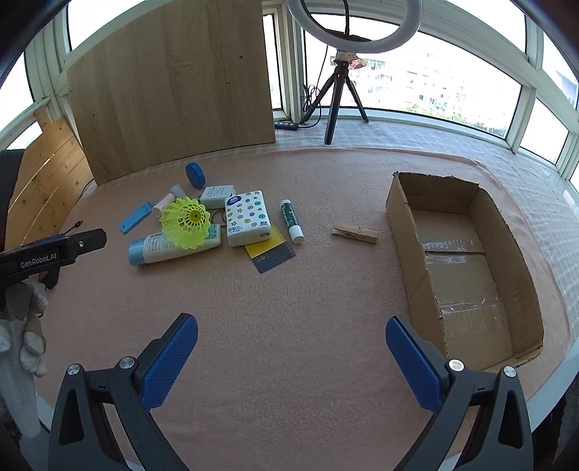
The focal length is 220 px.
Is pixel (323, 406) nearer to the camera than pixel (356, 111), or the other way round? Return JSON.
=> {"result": "pixel (323, 406)"}
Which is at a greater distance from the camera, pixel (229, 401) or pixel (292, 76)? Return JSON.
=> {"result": "pixel (292, 76)"}
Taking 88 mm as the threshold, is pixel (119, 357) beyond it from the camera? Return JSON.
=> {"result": true}
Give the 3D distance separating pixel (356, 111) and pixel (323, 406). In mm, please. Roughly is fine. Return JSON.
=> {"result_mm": 654}
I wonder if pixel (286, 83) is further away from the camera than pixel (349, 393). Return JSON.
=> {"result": true}
